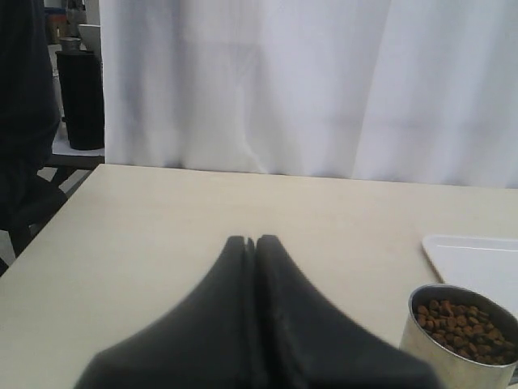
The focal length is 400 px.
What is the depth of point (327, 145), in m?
0.668
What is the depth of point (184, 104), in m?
0.636
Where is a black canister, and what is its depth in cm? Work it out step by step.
Pixel: (78, 66)
Opposite edges: (77, 50), (85, 149)
Apparent span = sqrt((85 - 77)^2 + (149 - 50)^2) = 99 px
Actual span ≈ 20.0 cm
Depth = focal length * actual span / apparent span = 400 * 20.0 / 99 = 80.8 cm
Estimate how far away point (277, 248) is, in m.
0.107
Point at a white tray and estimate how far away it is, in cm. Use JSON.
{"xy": [481, 265], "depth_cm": 48.9}
